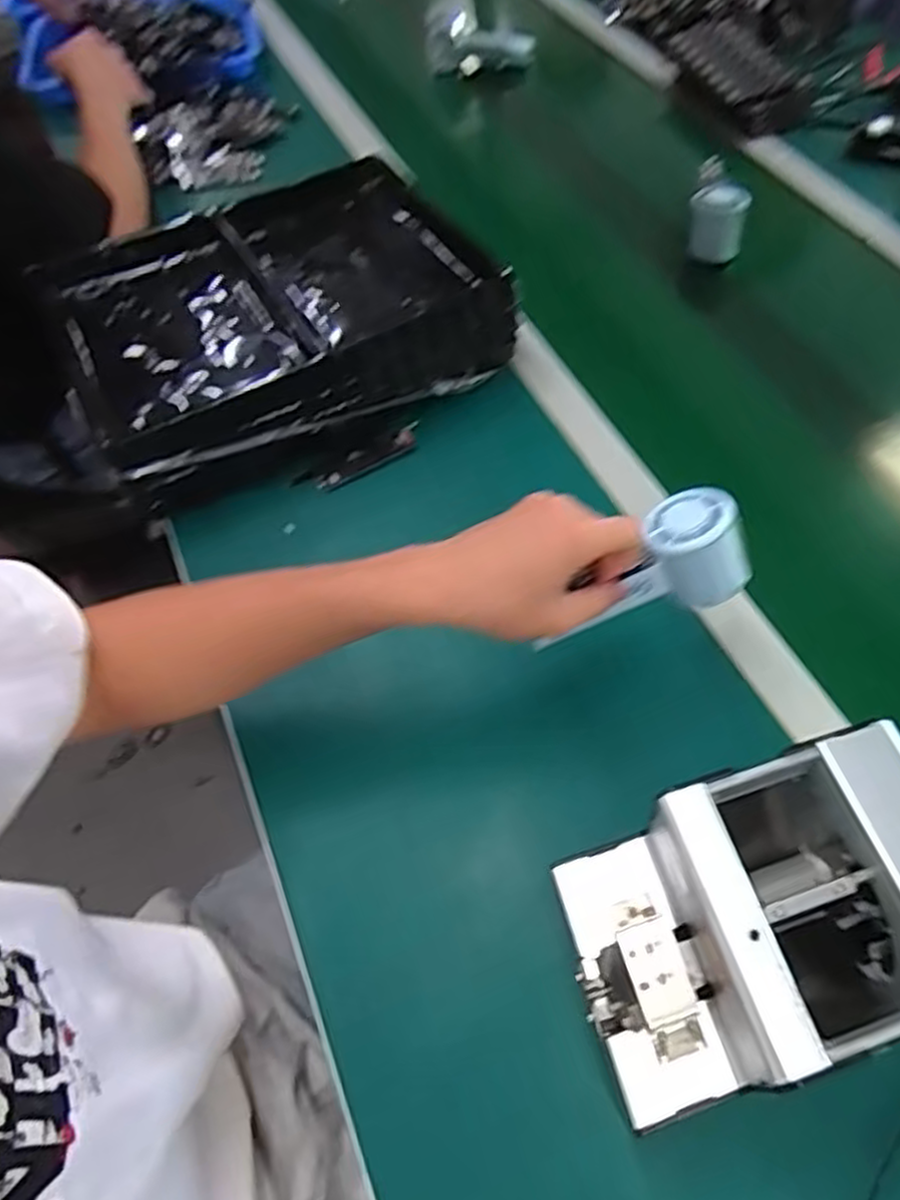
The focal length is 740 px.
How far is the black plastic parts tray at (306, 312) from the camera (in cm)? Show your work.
Edge pixels: (91, 434), (511, 272)
True size ≈ 43.6 cm
Size in pixels = √((511 - 91)² + (434 - 272)²) = 450 px
Depth = focal length · true size / size in pixels = 740 · 43.6 / 450 = 71.7 cm
